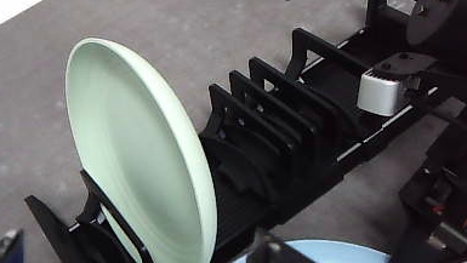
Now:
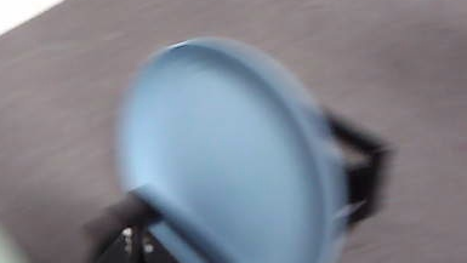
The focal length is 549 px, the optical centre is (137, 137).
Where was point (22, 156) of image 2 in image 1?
[144, 54]
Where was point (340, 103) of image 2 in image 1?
out of view
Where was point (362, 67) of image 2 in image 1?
out of view
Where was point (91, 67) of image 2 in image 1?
out of view
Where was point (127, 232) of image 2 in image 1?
on the gripper
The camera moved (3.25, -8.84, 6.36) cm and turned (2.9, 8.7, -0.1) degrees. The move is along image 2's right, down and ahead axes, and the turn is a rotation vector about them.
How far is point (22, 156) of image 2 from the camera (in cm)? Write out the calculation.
In image 1: (144, 54)
Lens distortion: small
Without the rotation = (144, 54) rotated by (-2.9, -8.7, 0.1) degrees = (60, 82)
Parallax in y = 82 − 156 = -74 px
Pixels from centre = 82 − 137 = -55 px
Depth = (focal length × move down − pixels from centre × move ahead) ÷ parallax = (549 × (-8.84) − (-55) × 6.36) ÷ (-74) = (-4853.16 − (-349.8)) ÷ (-74) = -4503.36 ÷ (-74) = 60.9 cm
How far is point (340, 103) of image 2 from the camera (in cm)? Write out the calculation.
In image 1: out of view, so can't triangulate
Depth ≈ 57.4 cm
